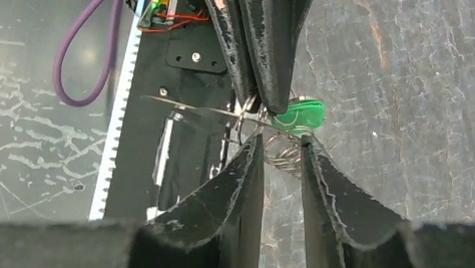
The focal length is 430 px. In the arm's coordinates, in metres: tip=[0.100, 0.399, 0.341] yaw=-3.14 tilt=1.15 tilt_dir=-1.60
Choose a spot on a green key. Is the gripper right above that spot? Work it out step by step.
Green key: pixel (287, 119)
Spot straight below the gripper: (263, 190)
Offset right in the image ≈ 0.003 m
Offset up in the image ≈ 0.011 m
Image right, in the arm's axes = (cos(yaw), sin(yaw)) = (cos(-3.14), sin(-3.14)) = (-1.000, -0.002)
Image up, in the arm's axes = (-sin(yaw), cos(yaw)) = (0.002, -1.000)
Move = offset right × image right + offset up × image up = 0.003 × (-1.000, -0.002) + 0.011 × (0.002, -1.000) = (-0.003, -0.011) m
New position = tip + move = (0.100, 0.399) + (-0.003, -0.011) = (0.097, 0.388) m
Distance to move = √((-0.003)² + (-0.011)²) = 0.011 m
Lined up (within 0.02 m)? 0.011 < 0.02, so yes
